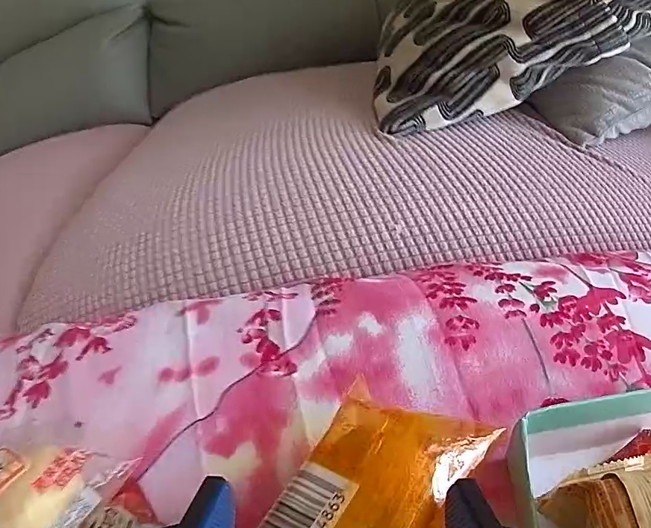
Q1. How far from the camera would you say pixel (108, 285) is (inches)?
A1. 12.0 inches.

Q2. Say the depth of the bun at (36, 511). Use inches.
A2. 4.7 inches.

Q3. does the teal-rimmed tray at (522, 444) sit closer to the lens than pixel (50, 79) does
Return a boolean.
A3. True

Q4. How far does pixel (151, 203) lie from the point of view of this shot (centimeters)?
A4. 36.7 centimeters.

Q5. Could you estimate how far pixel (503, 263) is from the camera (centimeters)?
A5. 25.8 centimeters.

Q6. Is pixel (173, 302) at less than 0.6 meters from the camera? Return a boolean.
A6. True

